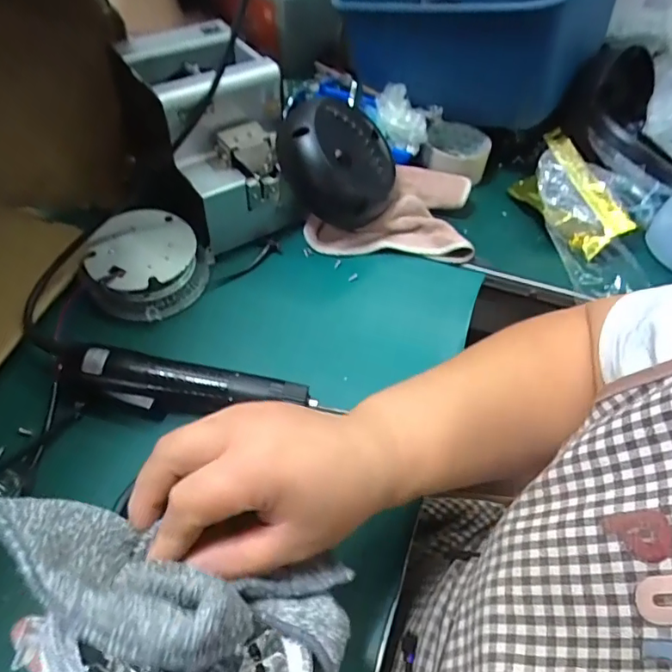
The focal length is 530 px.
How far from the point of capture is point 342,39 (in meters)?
0.702

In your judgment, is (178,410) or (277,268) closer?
(178,410)

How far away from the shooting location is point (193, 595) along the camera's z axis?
206 mm

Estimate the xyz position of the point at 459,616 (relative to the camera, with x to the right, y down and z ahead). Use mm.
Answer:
(71, 162, 304)

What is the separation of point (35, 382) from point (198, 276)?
16.9 cm

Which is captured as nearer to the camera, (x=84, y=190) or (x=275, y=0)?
(x=84, y=190)

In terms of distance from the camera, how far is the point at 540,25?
1.918ft

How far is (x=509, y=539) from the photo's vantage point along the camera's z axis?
290mm

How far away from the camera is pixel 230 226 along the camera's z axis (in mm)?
510

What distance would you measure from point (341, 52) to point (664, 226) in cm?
47.5

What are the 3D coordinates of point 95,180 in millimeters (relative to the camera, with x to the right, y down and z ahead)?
(-256, -166, 563)

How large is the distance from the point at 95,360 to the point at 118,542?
21.3 centimetres

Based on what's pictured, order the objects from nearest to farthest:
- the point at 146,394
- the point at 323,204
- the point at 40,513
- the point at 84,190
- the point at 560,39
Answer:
the point at 40,513 → the point at 146,394 → the point at 323,204 → the point at 84,190 → the point at 560,39

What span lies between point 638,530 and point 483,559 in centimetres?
9.6

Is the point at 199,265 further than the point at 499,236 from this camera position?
No

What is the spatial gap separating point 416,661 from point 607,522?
165mm

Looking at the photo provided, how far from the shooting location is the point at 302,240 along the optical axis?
54.6 centimetres

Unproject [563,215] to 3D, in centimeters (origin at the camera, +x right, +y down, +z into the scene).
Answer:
(23.9, -12.7, 55.5)

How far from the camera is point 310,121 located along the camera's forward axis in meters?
0.490

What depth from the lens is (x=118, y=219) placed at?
0.506 metres

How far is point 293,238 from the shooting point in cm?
54.6

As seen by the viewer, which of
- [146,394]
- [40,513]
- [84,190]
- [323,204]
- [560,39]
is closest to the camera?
[40,513]

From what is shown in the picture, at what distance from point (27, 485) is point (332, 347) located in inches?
13.75
